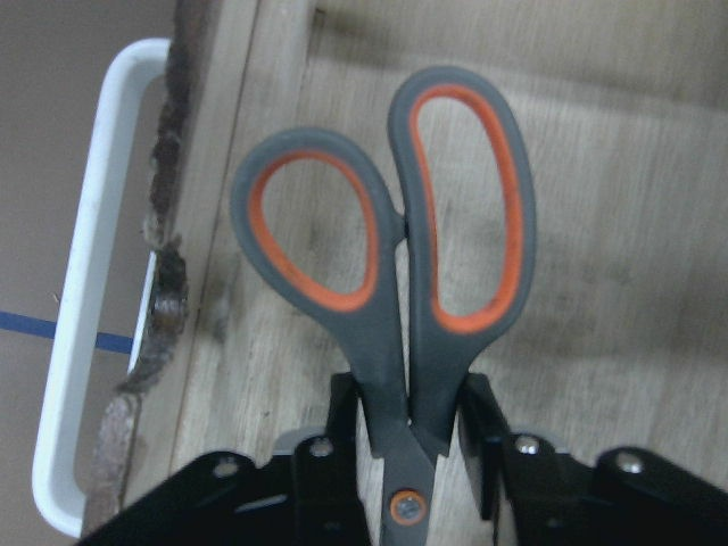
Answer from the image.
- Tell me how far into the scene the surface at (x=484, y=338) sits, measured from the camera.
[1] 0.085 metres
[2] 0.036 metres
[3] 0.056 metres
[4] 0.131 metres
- [4]
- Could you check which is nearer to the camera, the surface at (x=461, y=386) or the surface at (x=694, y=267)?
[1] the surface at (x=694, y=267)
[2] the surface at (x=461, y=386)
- [2]
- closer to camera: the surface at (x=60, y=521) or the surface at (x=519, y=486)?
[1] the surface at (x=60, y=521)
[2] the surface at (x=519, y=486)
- [2]
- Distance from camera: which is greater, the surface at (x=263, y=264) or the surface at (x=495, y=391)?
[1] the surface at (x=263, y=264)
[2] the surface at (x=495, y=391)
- [2]
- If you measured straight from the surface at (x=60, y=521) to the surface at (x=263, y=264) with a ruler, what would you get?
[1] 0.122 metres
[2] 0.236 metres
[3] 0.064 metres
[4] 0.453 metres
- [1]
